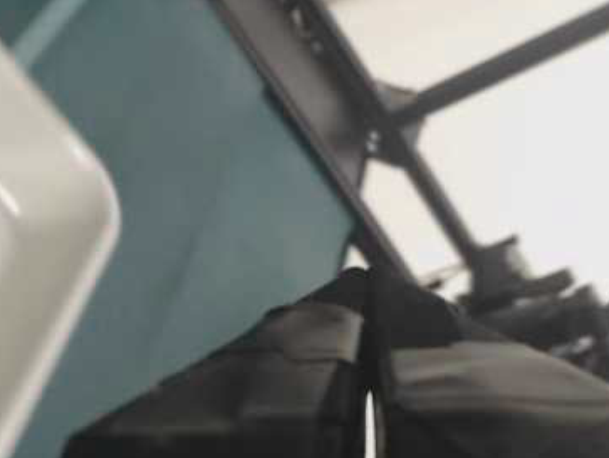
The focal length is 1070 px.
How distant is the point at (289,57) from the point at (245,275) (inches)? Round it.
10

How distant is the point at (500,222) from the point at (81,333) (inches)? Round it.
42

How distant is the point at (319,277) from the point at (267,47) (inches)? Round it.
8

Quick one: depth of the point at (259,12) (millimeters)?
863

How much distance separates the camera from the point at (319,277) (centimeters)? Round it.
78

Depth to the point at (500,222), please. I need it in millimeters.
1524

